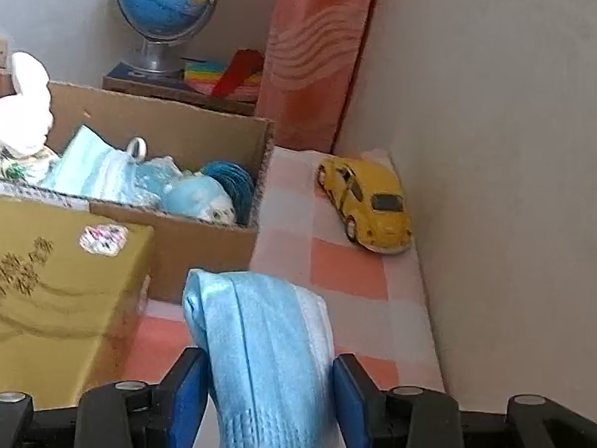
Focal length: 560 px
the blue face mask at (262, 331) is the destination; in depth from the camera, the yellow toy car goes closer
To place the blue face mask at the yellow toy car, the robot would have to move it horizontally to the right in the image.
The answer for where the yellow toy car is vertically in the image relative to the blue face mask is up.
